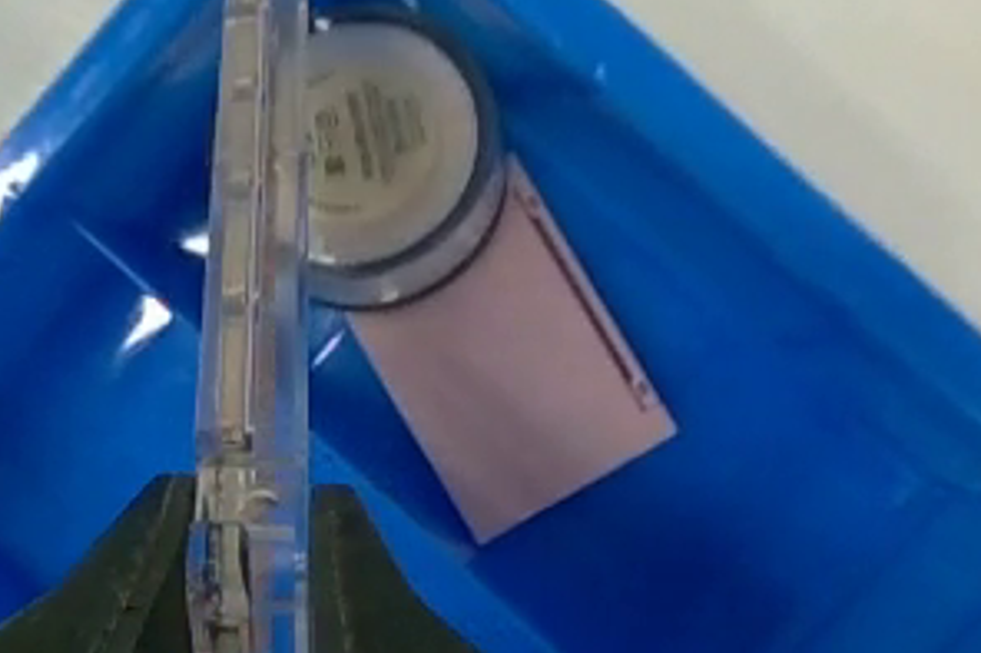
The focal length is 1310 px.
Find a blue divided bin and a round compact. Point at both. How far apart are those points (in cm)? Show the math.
Blue divided bin: pixel (876, 535), depth ~ 29.1 cm
Round compact: pixel (396, 101), depth ~ 26.6 cm
Difference in the image plane ~ 14.4 cm
Depth difference = 29.1 - 26.6 = 2.5 cm
Total distance = sqrt(difference in the image plane**2 + depth difference**2) = sqrt(14.4**2 + 2.5**2) = 14.6 cm
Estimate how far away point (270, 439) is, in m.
0.139
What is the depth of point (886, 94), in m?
0.294
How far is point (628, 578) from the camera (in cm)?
29.7
